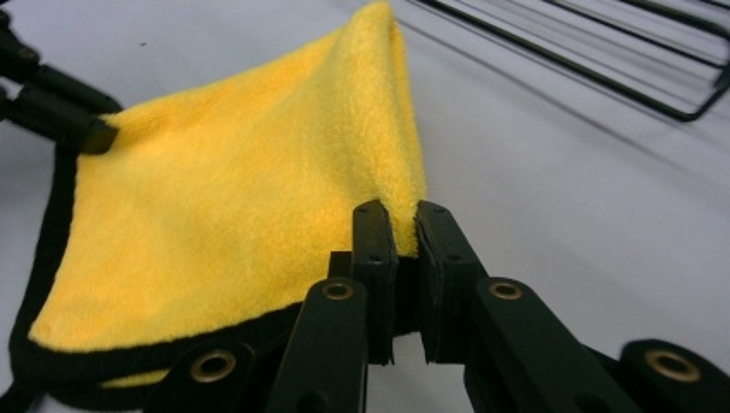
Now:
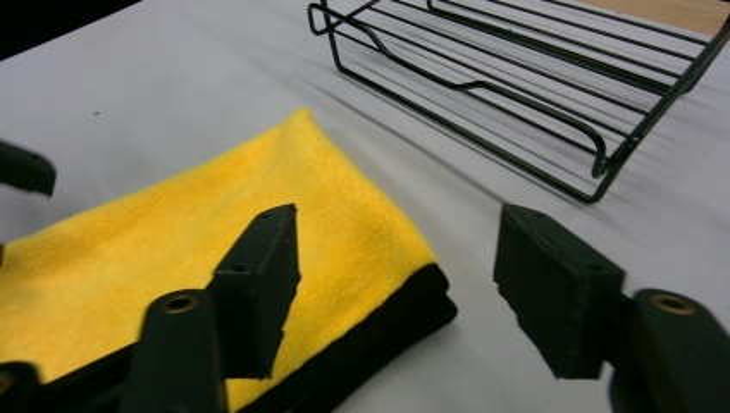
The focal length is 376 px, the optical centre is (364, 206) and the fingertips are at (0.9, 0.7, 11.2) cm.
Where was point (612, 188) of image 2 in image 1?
[715, 108]
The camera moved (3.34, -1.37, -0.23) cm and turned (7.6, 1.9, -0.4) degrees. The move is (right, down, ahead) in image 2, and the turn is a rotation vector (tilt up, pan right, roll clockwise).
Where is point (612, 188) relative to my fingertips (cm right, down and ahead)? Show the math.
In image 1: (715, 108)
Lens distortion: small
With the camera's turn undone = (715, 108) rotated by (-7.6, -1.9, 0.4) degrees = (685, 164)
Disparity in x = 685 - 612 = 73 px
Pixels from centre = 685 - 364 = 321 px
Depth = (focal length · move right - pixels from centre · move ahead) / disparity = (376 · 3.34 - 321 · (-0.23)) / 73 = (1255.84 - (-73.83)) / 73 = 1329.67 / 73 = 18.2 cm
Right of the camera = (x - centre x) · depth / focal length = (612 - 364) · 18.2 / 376 = 12.0 cm
Down from the camera = (y - centre y) · depth / focal length = (188 - 206) · 18.2 / 376 = -0.9 cm
From the fingertips = (right, down, depth) - fingertips = (12.0, -0.9, 18.2) - (0.9, 0.7, 11.2) = (11.1, -1.6, 7.0) cm
Would the fingertips close on that exact spot? no
